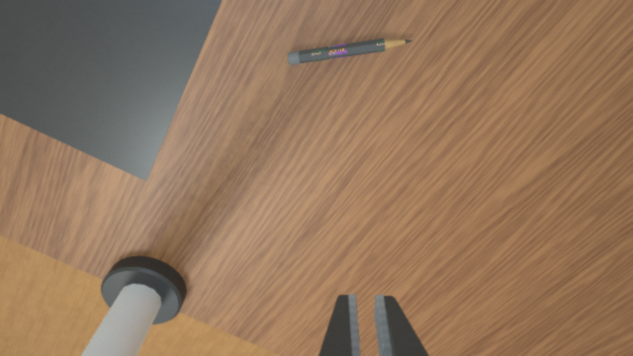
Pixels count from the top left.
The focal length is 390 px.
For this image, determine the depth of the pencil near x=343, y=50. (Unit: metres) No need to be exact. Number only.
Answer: 0.31
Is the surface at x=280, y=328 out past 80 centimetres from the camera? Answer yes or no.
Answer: No.
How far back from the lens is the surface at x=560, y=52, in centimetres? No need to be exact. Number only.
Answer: 31
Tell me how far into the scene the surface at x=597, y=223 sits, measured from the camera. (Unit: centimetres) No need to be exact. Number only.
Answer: 39
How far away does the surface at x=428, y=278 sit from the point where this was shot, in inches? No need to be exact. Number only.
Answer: 17
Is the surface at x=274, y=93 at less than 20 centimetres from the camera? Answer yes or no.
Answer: No.
